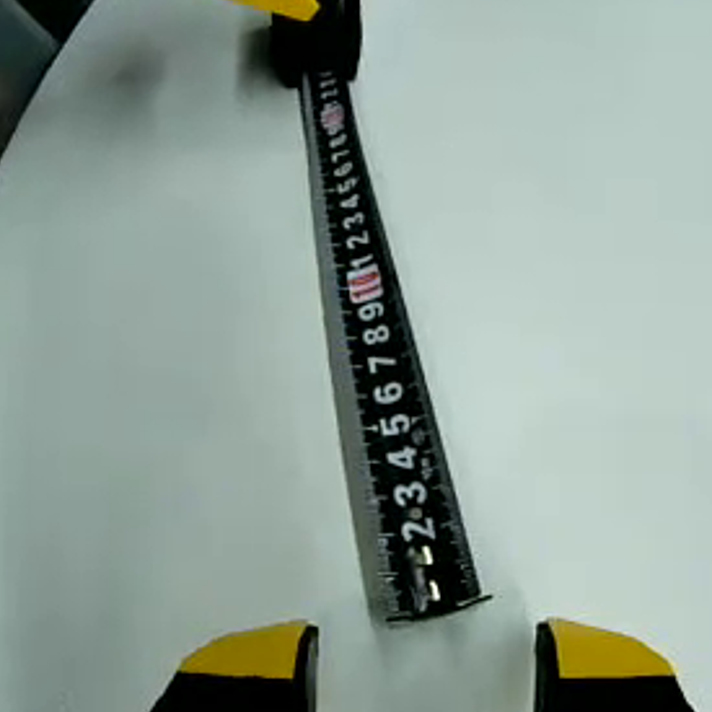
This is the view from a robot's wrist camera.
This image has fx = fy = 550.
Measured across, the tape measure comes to 2.7 cm.
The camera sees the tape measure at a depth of 13.0 cm.
